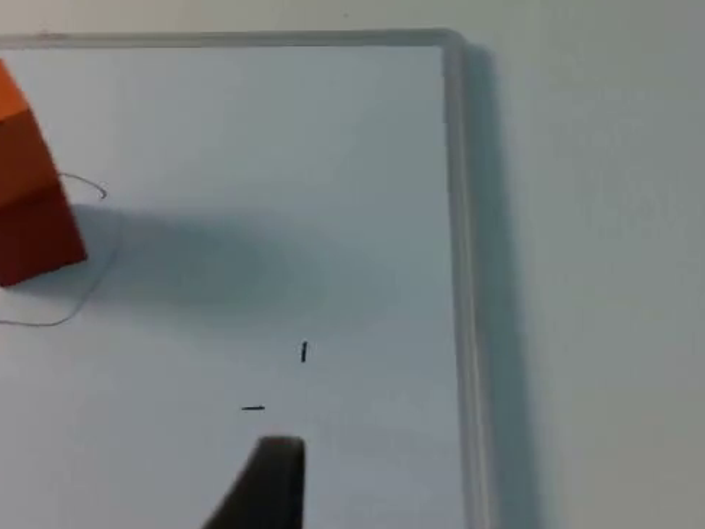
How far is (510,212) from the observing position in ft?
1.718

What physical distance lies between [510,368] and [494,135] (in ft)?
0.590

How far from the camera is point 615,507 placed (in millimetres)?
403

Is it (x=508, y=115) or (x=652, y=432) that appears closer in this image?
(x=652, y=432)

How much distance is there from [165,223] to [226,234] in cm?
3.8

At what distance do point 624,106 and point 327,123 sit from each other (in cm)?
19.5

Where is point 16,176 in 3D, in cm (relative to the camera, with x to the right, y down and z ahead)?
(-16.8, -4.4, 44.3)

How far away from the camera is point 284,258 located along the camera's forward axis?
495 mm

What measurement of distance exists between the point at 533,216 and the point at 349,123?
13.5 centimetres

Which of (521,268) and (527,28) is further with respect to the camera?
(527,28)

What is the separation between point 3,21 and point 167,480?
0.431 metres

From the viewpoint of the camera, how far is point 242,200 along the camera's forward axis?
0.527 metres

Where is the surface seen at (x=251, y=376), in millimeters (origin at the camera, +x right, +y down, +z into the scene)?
(-51, 57, 445)

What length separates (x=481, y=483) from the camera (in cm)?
40.6

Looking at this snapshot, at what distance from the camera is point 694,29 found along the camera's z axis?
636 millimetres

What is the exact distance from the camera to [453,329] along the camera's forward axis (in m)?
0.460

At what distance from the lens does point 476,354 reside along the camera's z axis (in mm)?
452

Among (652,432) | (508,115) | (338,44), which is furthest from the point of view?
(338,44)

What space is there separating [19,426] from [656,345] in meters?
0.322

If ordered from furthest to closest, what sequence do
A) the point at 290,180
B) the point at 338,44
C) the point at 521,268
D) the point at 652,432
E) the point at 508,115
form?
1. the point at 338,44
2. the point at 508,115
3. the point at 290,180
4. the point at 521,268
5. the point at 652,432

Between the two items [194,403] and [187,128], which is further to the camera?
[187,128]

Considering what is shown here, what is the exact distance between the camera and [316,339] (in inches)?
18.05

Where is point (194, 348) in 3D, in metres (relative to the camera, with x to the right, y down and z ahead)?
(-0.082, 0.044, 0.457)
